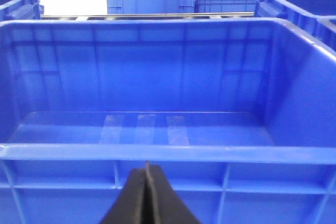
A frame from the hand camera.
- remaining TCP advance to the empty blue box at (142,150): 6.5 cm.
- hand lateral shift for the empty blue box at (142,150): 0.2 cm to the left.
